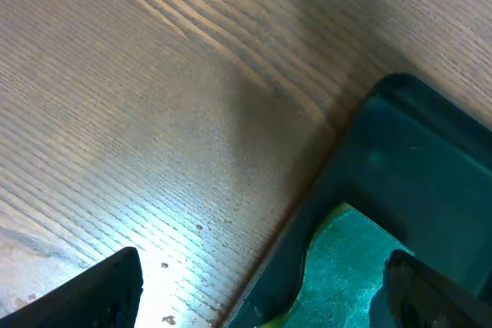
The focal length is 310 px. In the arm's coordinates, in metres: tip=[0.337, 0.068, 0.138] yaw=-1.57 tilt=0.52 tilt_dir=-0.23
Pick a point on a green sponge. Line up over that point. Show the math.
Green sponge: at (352, 246)
Spot straight below the gripper: (237, 206)
Gap right in the picture ~ 0.081 m
Gap up in the picture ~ -0.025 m
Picture right, in the arm's axes = (cos(yaw), sin(yaw)) = (cos(-1.57), sin(-1.57)) = (0.001, -1.000)
Picture up, in the arm's axes = (-sin(yaw), cos(yaw)) = (1.000, 0.001)
Move = gap right * picture right + gap up * picture up = 0.081 * (0.001, -1.000) + (-0.025) * (1.000, 0.001) = (-0.025, -0.081) m
New position = tip + move = (0.337, 0.068) + (-0.025, -0.081) = (0.312, -0.013) m
Distance to move = sqrt((-0.025)**2 + (-0.081)**2) = 0.085 m
Lined up to begin with (within 0.02 m)? 0.085 >= 0.02, so no
